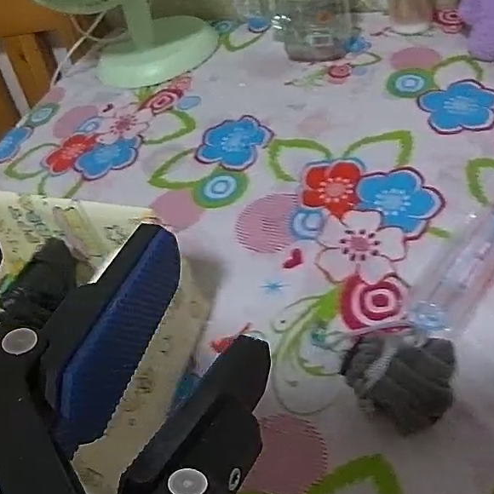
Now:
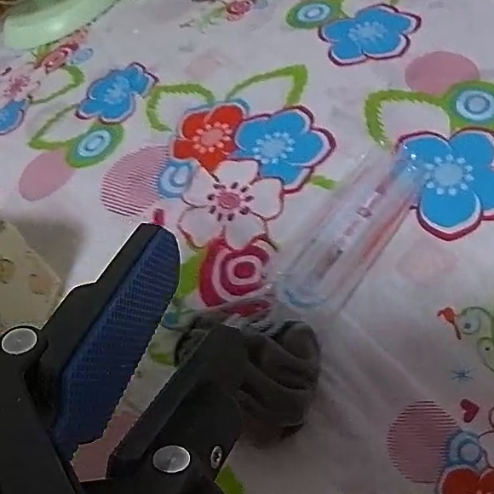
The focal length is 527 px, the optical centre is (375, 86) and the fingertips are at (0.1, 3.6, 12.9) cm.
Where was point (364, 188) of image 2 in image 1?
[479, 239]
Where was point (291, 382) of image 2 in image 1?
[443, 383]
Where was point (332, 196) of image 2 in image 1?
[450, 244]
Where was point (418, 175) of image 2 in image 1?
out of view
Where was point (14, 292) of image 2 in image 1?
[181, 317]
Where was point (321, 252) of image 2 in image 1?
[451, 288]
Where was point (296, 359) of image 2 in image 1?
[445, 364]
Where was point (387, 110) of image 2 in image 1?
[484, 175]
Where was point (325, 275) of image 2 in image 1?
[452, 305]
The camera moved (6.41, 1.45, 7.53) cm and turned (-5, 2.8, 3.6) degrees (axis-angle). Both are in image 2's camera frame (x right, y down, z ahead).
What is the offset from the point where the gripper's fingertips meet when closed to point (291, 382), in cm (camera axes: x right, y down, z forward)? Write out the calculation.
In image 1: (443, 383)
Lens distortion: too large to triangulate
Depth by eye ≈ 18.4 cm
Right of the camera ≈ -3.3 cm
Down from the camera ≈ 11.8 cm
From the fingertips = (right, down, depth) - fingertips = (-3.3, 11.8, 18.4) - (0.1, 3.6, 12.9) = (-3.4, 8.2, 5.5) cm
Would closing now pinch that exact spot? no
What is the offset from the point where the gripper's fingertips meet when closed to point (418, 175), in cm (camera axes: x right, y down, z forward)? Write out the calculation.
In image 1: out of view, so can't triangulate
Depth by eye ≈ 29.1 cm
Right of the camera = (x - centre x) * depth / focal length = (418 - 375) * 29.1 / 527 = 2.4 cm
Down from the camera = (y - centre y) * depth / focal length = (175 - 86) * 29.1 / 527 = 4.9 cm
From the fingertips = (right, down, depth) - fingertips = (2.4, 4.9, 29.1) - (0.1, 3.6, 12.9) = (2.3, 1.3, 16.2) cm
Would closing now pinch that exact spot? no
